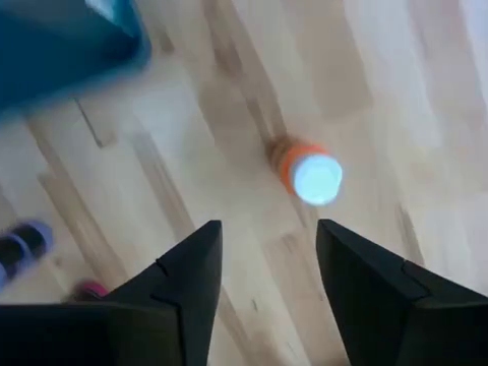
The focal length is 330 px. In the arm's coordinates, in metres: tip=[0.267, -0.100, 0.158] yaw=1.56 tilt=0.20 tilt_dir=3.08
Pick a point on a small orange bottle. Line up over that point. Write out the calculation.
Small orange bottle: at (306, 168)
Where the gripper would land: (255, 170)
Offset right in the image: about 0.023 m
Offset up in the image: about 0.014 m
Image right, in the arm's axes = (cos(yaw), sin(yaw)) = (cos(1.56), sin(1.56)) = (0.011, 1.000)
Image up, in the arm's axes = (-sin(yaw), cos(yaw)) = (-1.000, 0.011)
Move = offset right * image right + offset up * image up = 0.023 * (0.011, 1.000) + 0.014 * (-1.000, 0.011) = (-0.014, 0.023) m
Target = tip + move = (0.267, -0.100) + (-0.014, 0.023) = (0.253, -0.077) m
Length of the move = sqrt((-0.014)^2 + 0.023^2) = 0.027 m
Lined up to begin with (within 0.02 m)? 0.027 >= 0.02, so no
